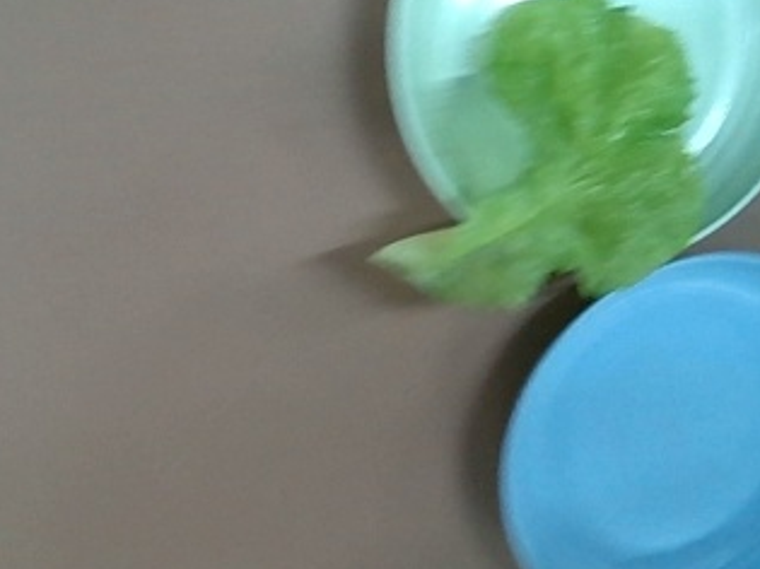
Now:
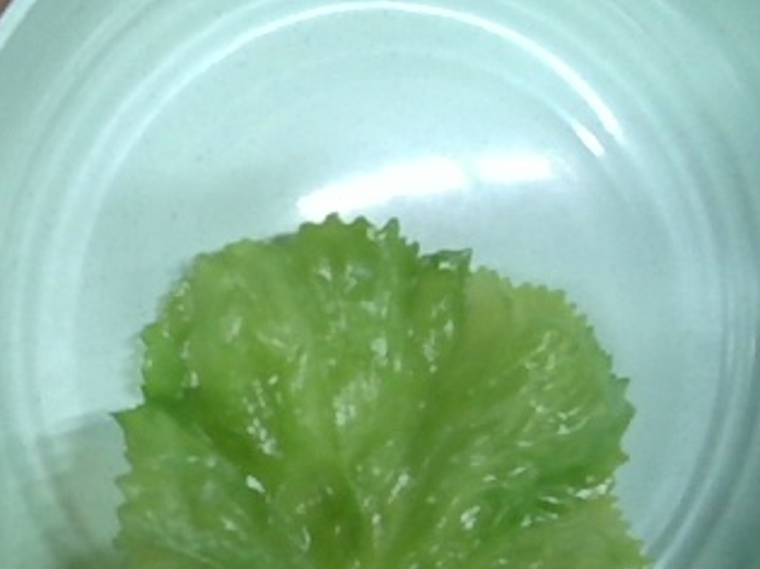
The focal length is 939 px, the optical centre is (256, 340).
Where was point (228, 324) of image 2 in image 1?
[531, 33]
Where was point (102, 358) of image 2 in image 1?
[457, 44]
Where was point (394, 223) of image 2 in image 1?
out of view
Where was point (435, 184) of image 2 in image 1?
out of view
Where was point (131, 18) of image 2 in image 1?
out of view
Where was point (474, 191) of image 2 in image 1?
out of view
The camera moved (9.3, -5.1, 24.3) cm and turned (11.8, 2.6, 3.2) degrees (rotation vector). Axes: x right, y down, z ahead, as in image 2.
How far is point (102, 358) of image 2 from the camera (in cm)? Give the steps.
Match in image 1: (457, 44)
Lens distortion: small
Without the rotation = (457, 44) rotated by (-11.8, -2.6, -3.2) degrees = (395, 239)
Disparity in x = 395 - 102 = 293 px
Pixels from centre = 395 - 256 = 139 px
Depth = (focal length × move right - pixels from centre × move ahead) / disparity = (939 × 9.3 - 139 × 24.3) / 293 = (8732.7 - 3377.7) / 293 = 5355 / 293 = 18.3 cm
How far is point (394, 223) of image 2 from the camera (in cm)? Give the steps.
Match in image 1: out of view, so can't triangulate
Depth by eye ≈ 18.5 cm
